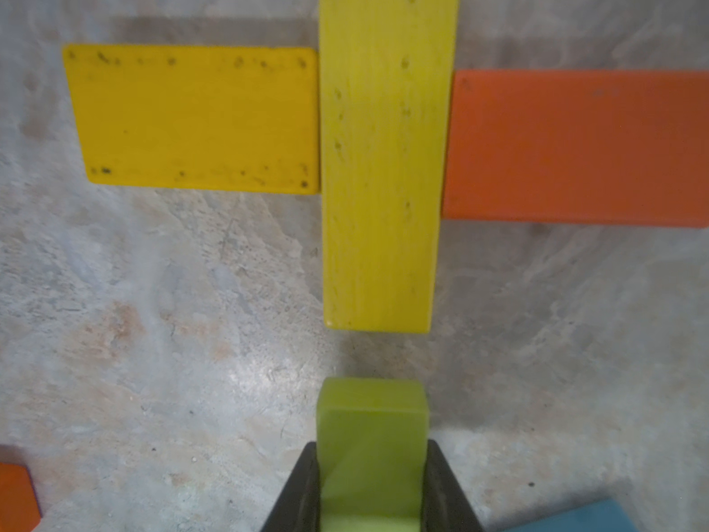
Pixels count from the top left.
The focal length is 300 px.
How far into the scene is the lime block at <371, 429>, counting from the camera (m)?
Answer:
Around 0.08 m.
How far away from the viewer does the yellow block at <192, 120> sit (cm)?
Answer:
Around 7 cm.
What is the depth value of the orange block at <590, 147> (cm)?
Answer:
Around 7 cm.
